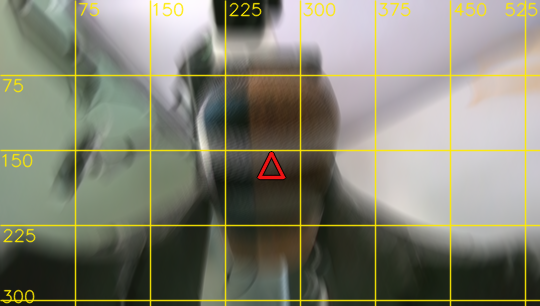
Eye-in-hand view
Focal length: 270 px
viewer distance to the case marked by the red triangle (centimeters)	11.2
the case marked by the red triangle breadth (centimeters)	6.0
